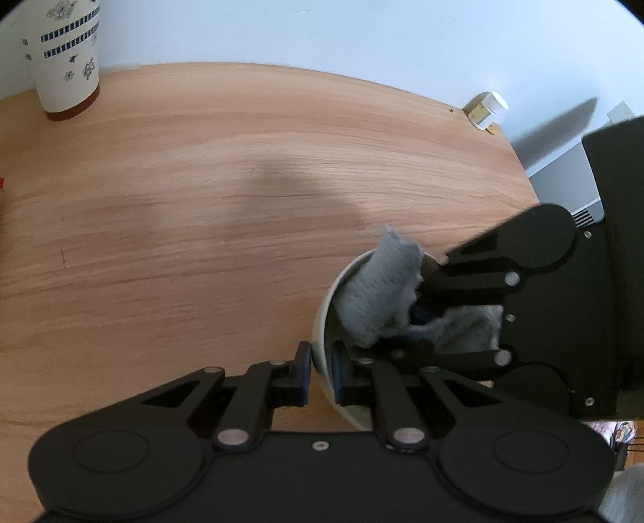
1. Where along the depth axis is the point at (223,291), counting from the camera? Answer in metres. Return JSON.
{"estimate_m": 0.194}
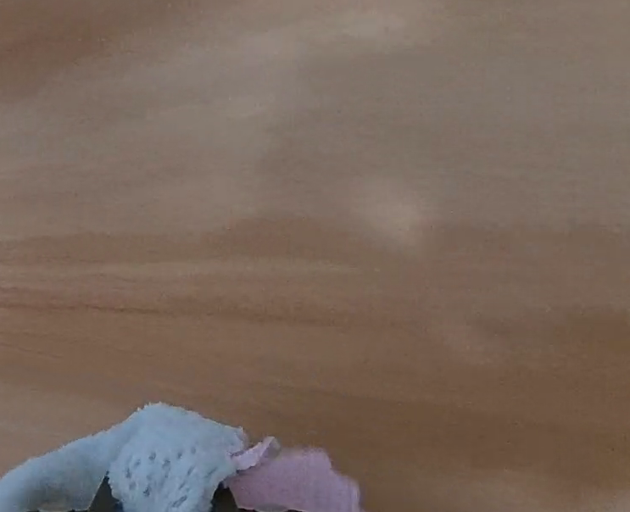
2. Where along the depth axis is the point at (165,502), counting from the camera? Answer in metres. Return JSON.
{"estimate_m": 0.102}
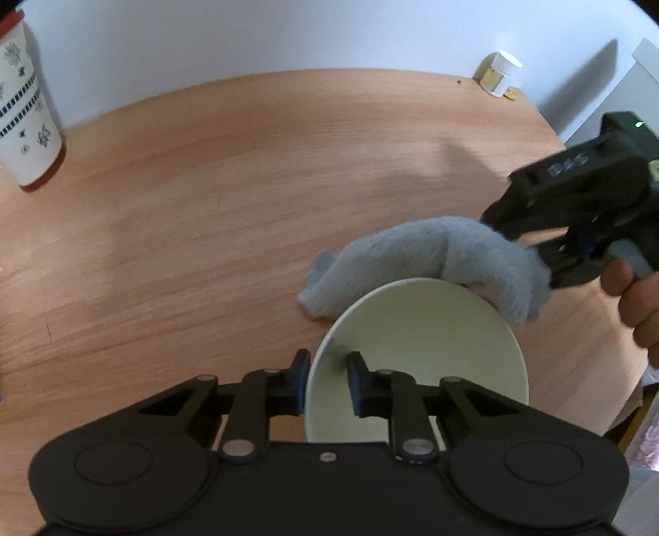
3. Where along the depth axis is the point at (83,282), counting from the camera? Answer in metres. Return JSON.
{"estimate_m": 0.172}
